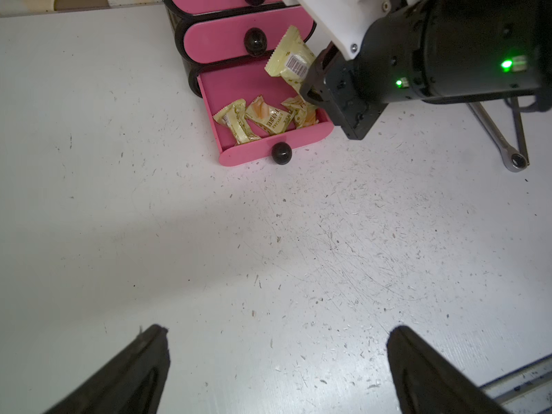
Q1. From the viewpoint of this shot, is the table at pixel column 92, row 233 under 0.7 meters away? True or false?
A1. True

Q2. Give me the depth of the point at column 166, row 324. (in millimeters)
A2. 282 millimeters

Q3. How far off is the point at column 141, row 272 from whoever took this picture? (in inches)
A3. 11.7 inches

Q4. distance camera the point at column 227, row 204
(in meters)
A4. 0.333 meters

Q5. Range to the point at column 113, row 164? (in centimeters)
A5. 34.1 centimeters

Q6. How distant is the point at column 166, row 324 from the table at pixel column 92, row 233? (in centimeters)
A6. 15.1 centimeters

